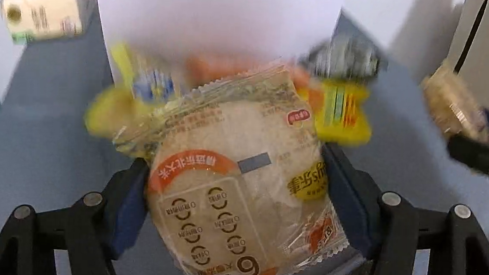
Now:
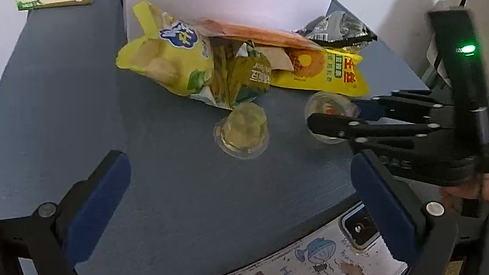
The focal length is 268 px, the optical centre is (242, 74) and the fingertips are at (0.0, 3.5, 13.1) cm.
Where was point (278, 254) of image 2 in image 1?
out of view
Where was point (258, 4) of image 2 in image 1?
[253, 34]
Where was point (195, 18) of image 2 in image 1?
[178, 58]
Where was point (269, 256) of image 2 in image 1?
out of view
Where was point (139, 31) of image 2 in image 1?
[119, 75]
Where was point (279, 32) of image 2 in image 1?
[271, 70]
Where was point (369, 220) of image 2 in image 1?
out of view
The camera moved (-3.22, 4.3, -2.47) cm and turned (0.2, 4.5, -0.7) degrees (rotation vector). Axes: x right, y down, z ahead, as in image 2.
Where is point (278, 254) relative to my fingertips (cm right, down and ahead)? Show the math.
Same point in image 1: out of view, so can't triangulate
Depth by eye ≈ 14.4 cm
Right of the camera ≈ 2.3 cm
Down from the camera ≈ 11.7 cm
From the fingertips = (right, down, depth) − fingertips = (2.3, 11.7, 14.4) − (0.0, 3.5, 13.1) = (2.3, 8.2, 1.3) cm
Between the fingers? no
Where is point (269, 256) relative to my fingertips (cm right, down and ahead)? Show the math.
Same point in image 1: out of view, so can't triangulate
Depth by eye ≈ 14.3 cm
Right of the camera ≈ 1.7 cm
Down from the camera ≈ 11.7 cm
From the fingertips = (right, down, depth) − fingertips = (1.7, 11.7, 14.3) − (0.0, 3.5, 13.1) = (1.7, 8.2, 1.2) cm
Between the fingers? no
